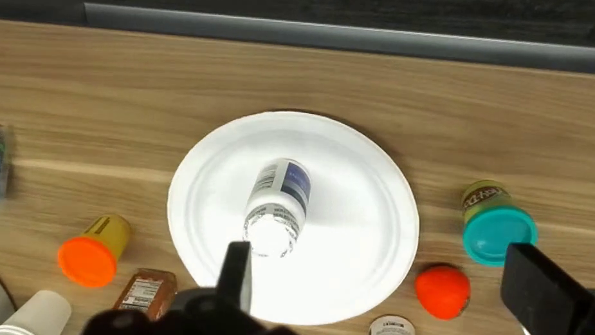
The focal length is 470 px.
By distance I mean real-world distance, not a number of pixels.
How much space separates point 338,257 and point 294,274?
0.048m

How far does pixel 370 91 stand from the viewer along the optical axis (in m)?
0.362

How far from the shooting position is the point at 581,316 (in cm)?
11.9

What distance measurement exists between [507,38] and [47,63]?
1049mm

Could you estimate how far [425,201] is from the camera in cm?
40.0

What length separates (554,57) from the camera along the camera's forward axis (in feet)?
3.648

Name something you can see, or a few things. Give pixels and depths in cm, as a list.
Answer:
- white plate [356,229]: 42.0 cm
- white cup [34,329]: 45.8 cm

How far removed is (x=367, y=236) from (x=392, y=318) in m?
0.099

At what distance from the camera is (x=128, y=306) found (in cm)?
42.4

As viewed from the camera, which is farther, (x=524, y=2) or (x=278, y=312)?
(x=524, y=2)

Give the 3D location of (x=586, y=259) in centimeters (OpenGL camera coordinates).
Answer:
(24.8, -7.9, -40.6)

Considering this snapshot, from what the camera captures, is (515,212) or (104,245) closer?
(515,212)

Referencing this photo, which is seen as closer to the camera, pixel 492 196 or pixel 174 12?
pixel 492 196

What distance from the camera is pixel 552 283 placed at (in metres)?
0.129

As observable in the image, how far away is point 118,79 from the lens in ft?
1.255

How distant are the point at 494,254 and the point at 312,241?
0.155 meters

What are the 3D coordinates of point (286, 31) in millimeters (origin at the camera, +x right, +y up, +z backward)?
(-27, 328, -1161)

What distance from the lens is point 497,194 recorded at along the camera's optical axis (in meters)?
0.361
